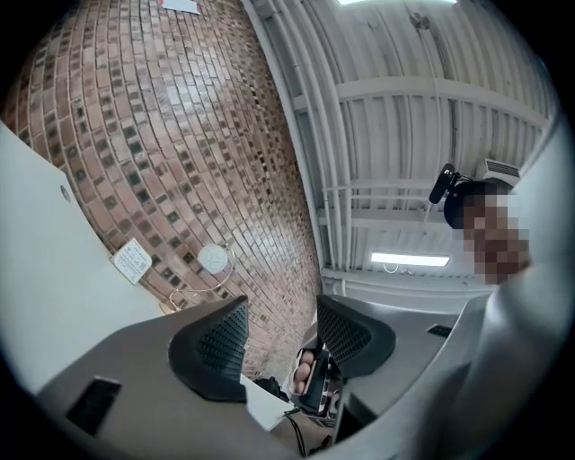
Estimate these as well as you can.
the surface at (278, 314) z distance from camera - 1330 mm
the surface at (358, 234) z distance from camera - 2380 mm
the surface at (345, 308) z distance from camera - 69 mm
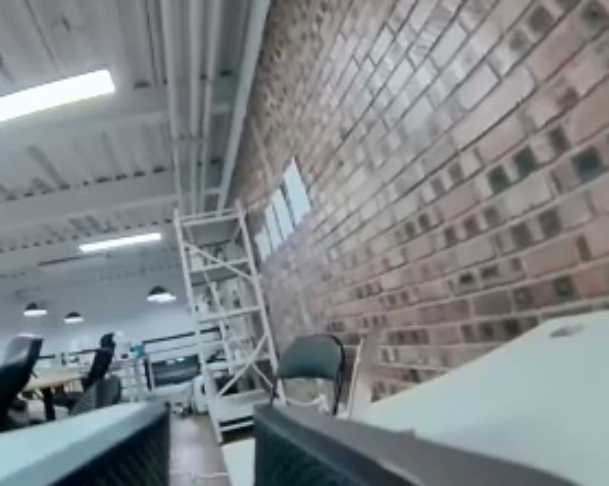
the surface at (328, 38) z distance from camera - 1140 mm
the surface at (291, 313) z distance from camera - 2200 mm
the surface at (128, 326) z distance from camera - 4105 mm
